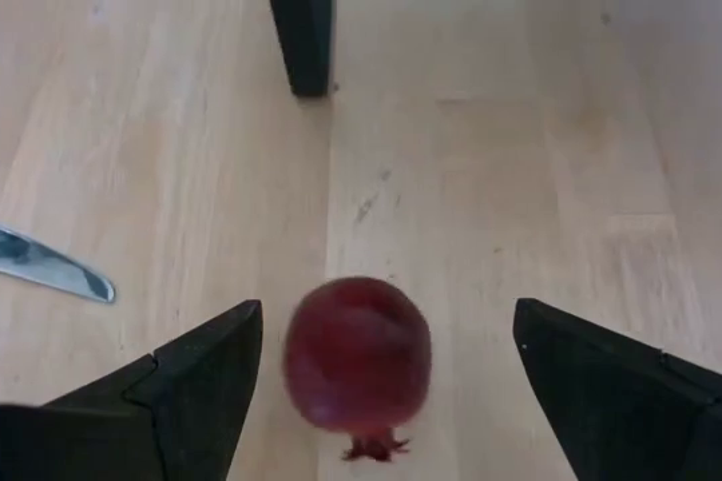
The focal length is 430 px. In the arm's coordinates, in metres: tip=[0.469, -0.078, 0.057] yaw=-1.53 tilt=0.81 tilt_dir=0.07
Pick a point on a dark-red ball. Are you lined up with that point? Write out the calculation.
Dark-red ball: at (357, 357)
Spot straight below the gripper: (385, 330)
Offset right in the image ~ -0.008 m
Offset up in the image ~ -0.008 m
Image right, in the arm's axes = (cos(yaw), sin(yaw)) = (cos(-1.53), sin(-1.53)) = (0.041, -0.999)
Image up, in the arm's axes = (-sin(yaw), cos(yaw)) = (0.999, 0.041)
Move = offset right * image right + offset up * image up = -0.008 * (0.041, -0.999) + (-0.008) * (0.999, 0.041) = (-0.008, 0.008) m
New position = tip + move = (0.469, -0.078) + (-0.008, 0.008) = (0.461, -0.070) m
Distance to move = sqrt((-0.008)**2 + 0.008**2) = 0.011 m
Lined up (within 0.02 m)? 0.011 < 0.02, so yes
